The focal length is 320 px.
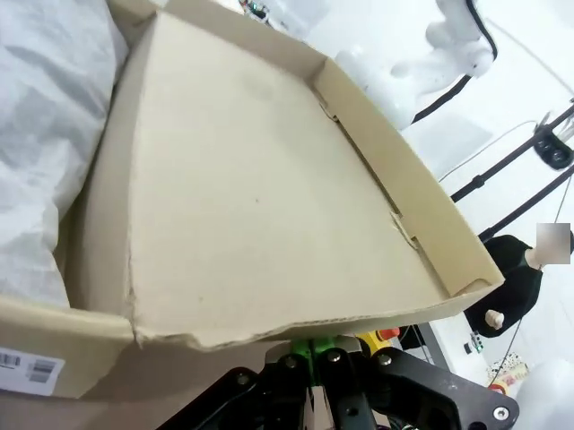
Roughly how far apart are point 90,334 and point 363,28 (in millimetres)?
2801

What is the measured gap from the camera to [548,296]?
131.8 cm

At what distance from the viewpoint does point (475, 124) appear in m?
1.68

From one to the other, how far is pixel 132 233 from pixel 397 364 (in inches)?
4.11

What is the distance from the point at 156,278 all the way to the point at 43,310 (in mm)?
46

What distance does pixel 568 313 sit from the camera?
4.005 feet

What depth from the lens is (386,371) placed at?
93 mm

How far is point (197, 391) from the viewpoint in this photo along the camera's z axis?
0.21 m

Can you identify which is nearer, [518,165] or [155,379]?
[155,379]

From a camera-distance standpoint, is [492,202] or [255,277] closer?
[255,277]

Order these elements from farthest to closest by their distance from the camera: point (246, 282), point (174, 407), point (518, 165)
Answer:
point (518, 165) > point (174, 407) > point (246, 282)

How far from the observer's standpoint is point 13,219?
85 millimetres

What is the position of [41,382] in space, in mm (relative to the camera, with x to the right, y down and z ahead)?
(-101, 60, 91)

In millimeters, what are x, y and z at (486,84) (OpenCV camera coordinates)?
(1252, -963, 1694)

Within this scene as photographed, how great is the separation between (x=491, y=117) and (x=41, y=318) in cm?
215.6

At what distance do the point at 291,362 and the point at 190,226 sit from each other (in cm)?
7.2

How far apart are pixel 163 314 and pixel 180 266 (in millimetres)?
24

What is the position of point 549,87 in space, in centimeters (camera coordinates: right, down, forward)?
(162.7, -92.6, 144.8)

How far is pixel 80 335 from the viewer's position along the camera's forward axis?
7.3 centimetres

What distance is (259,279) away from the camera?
0.472 feet

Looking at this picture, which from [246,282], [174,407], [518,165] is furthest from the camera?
[518,165]

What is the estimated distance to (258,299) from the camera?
5.35 inches

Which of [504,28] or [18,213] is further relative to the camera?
[504,28]
